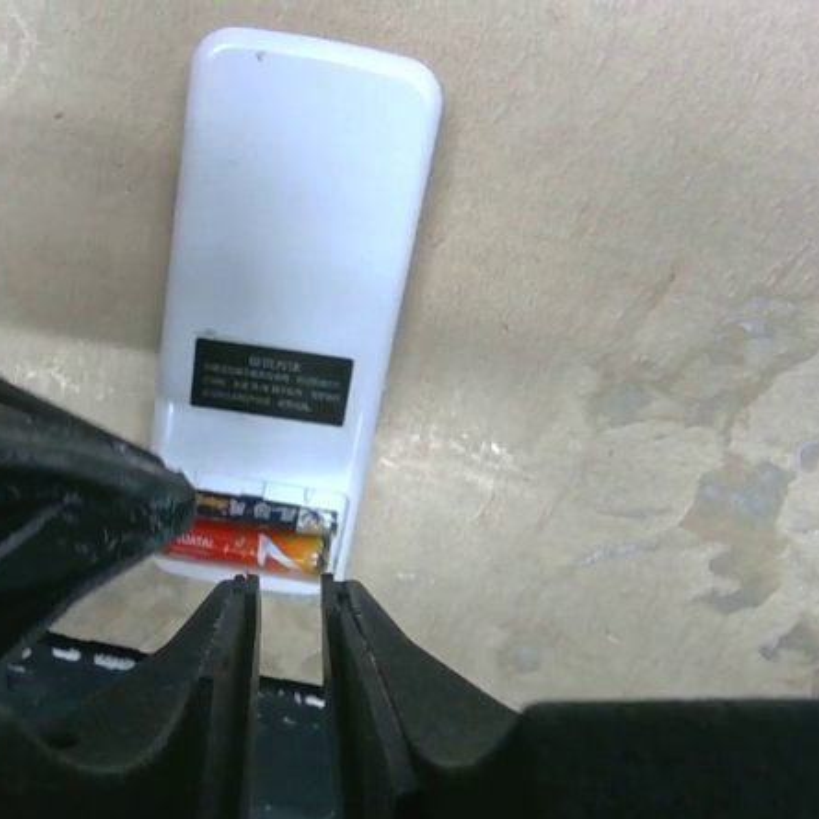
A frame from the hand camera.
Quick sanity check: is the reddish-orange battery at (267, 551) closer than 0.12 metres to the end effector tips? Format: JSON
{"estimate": true}
